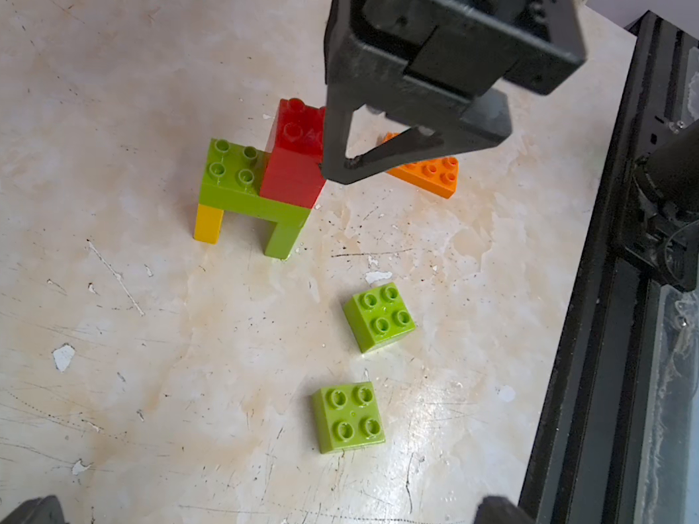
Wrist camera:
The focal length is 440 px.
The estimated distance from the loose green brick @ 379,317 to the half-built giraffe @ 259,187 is 10.5cm.
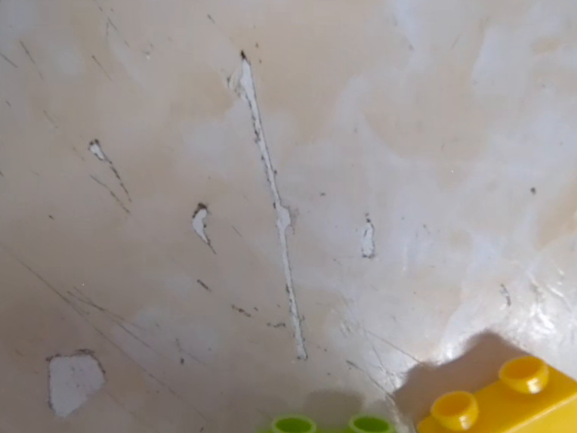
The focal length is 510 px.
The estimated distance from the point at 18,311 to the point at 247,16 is 6.9cm.
